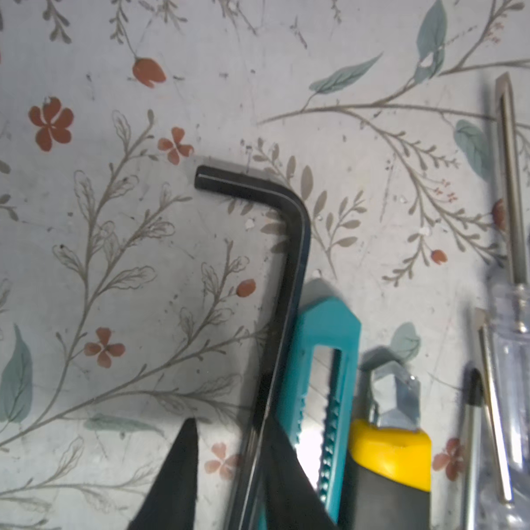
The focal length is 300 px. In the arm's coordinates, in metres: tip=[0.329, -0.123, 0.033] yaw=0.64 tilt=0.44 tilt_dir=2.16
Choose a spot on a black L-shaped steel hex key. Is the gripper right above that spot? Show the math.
Black L-shaped steel hex key: pixel (218, 181)
Spot straight below the gripper: (225, 403)
Offset right in the image: about -0.002 m
Offset up in the image: about 0.079 m
Image right, in the arm's axes = (cos(yaw), sin(yaw)) = (cos(0.64), sin(0.64)) = (0.802, 0.597)
Image up, in the arm's axes = (-sin(yaw), cos(yaw)) = (-0.597, 0.802)
Move = offset right * image right + offset up * image up = -0.002 * (0.802, 0.597) + 0.079 * (-0.597, 0.802) = (-0.049, 0.062) m
Target = tip + move = (0.329, -0.123) + (-0.049, 0.062) = (0.280, -0.061) m
Distance to move = sqrt((-0.049)^2 + 0.062^2) = 0.079 m
Lined up (within 0.02 m)? 0.079 >= 0.02, so no
